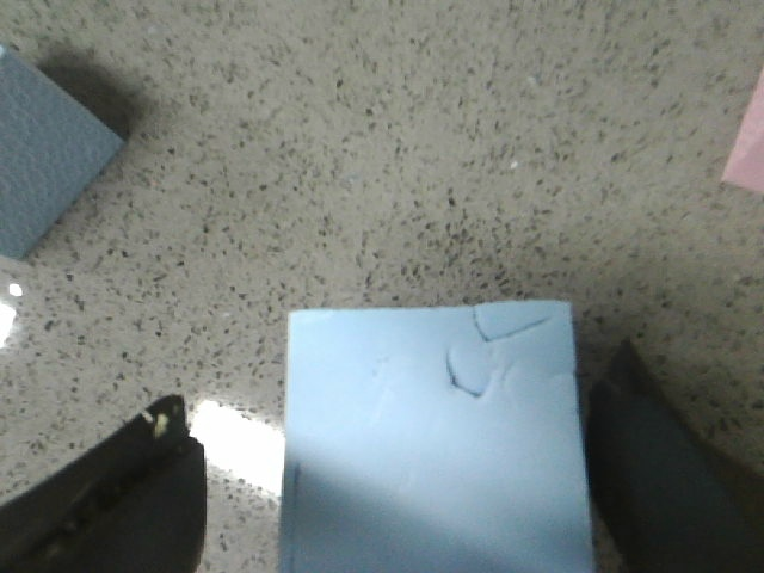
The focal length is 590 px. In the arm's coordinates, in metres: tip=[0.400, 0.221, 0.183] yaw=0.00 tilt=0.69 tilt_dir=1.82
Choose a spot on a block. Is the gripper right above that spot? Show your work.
Block: at (432, 436)
Going straight down, the gripper lands at: (393, 434)
Gap right in the picture ≈ 0.008 m
Gap up in the picture ≈ -0.001 m
Picture right, in the arm's axes = (cos(yaw), sin(yaw)) = (cos(0.00), sin(0.00)) = (1.000, 0.000)
Picture up, in the arm's axes = (-sin(yaw), cos(yaw)) = (0.000, 1.000)
Move = gap right × picture right + gap up × picture up = 0.008 × (1.000, 0.000) + (-0.001) × (0.000, 1.000) = (0.008, -0.001) m
Target = tip + move = (0.400, 0.221) + (0.008, -0.001) = (0.408, 0.220) m
Length of the move = √(0.008² + (-0.001)²) = 0.008 m
Lined up (within 0.02 m)? 0.008 < 0.02, so yes
